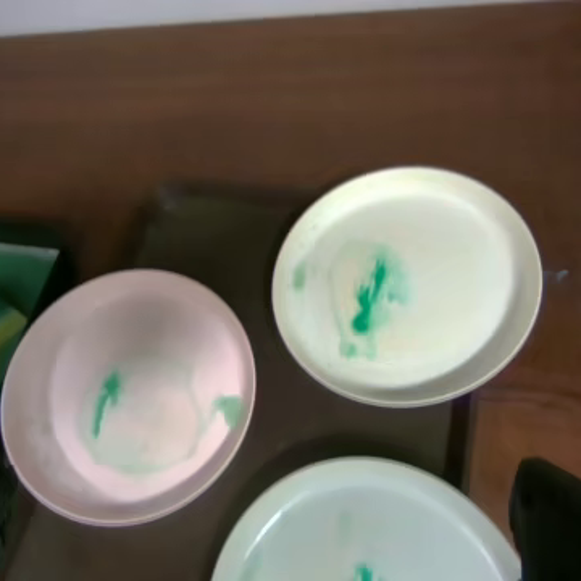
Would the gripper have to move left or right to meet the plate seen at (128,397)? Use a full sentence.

To reach the plate seen at (128,397), the hand has to go left.

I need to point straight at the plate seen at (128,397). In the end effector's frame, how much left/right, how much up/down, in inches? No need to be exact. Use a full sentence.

Aligning the claw with the plate seen at (128,397) in the gripper's frame takes 4 inches to the left and 7 inches down.

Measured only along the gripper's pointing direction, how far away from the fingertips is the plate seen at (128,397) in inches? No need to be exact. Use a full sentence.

In the gripper's forward direction, the gap from the tips to the plate seen at (128,397) measures 10 inches.

